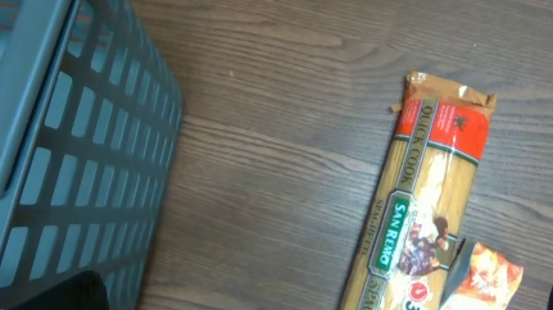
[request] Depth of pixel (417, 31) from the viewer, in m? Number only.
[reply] 0.428
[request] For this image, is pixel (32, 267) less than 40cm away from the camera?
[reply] Yes.
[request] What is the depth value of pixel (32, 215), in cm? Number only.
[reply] 20.6
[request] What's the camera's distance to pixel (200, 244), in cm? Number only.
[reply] 41.8
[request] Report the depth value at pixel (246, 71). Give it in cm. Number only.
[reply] 44.0
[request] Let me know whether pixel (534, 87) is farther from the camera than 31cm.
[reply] Yes.
